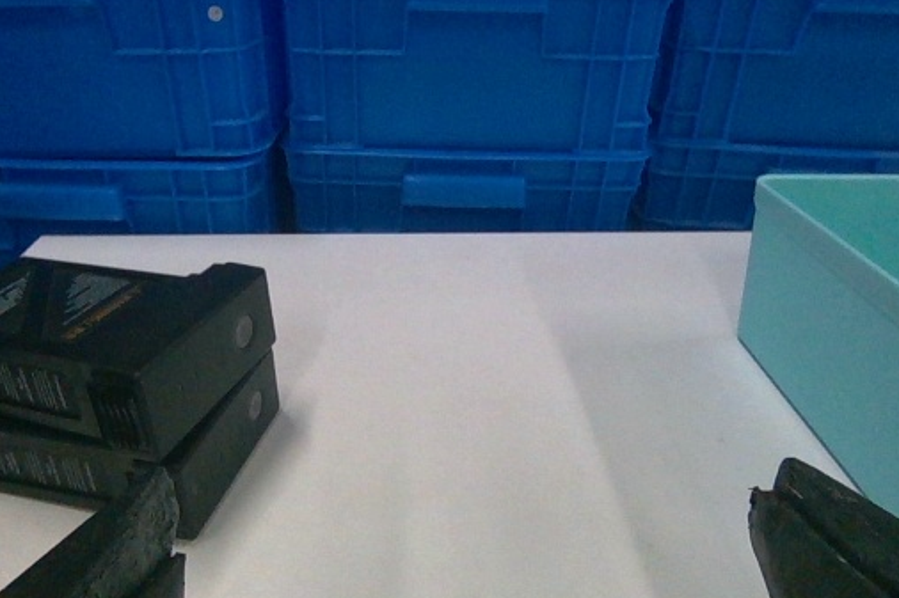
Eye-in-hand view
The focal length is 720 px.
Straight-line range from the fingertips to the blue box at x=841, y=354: 0.30 m.
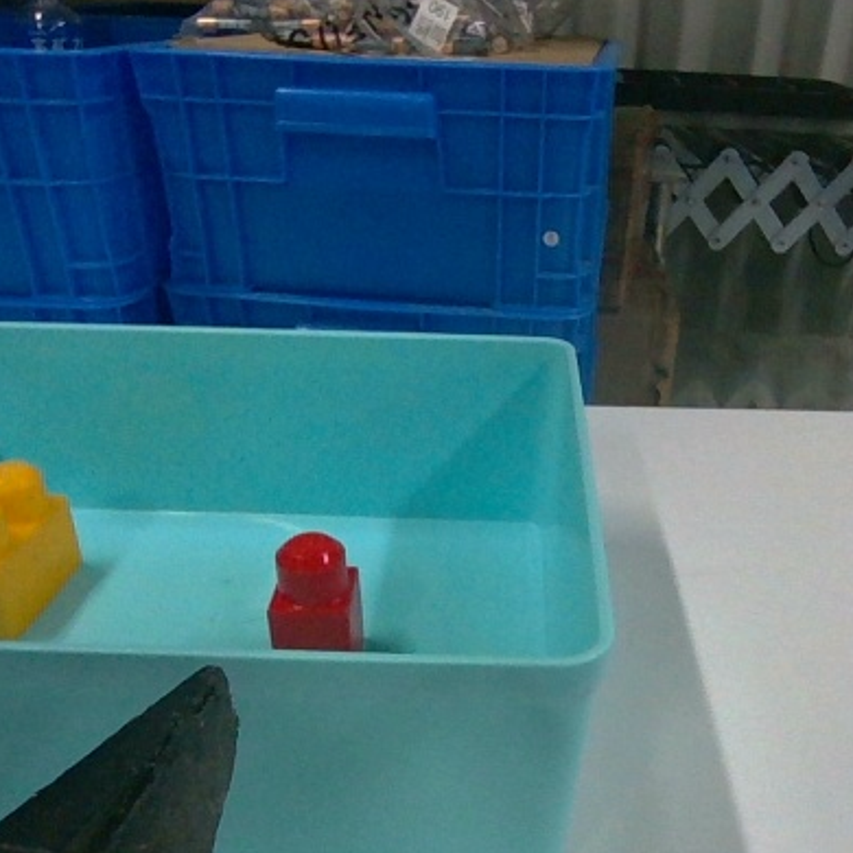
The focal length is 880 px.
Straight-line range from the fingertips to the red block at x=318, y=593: 0.23 m.
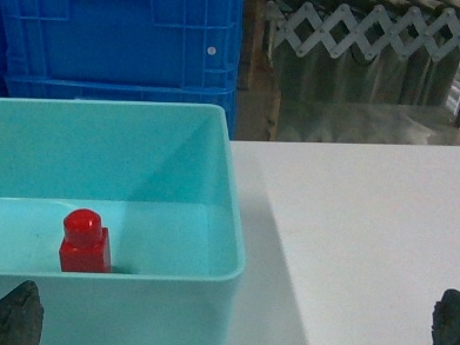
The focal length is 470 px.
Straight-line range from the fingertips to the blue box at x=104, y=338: 0.15 m.
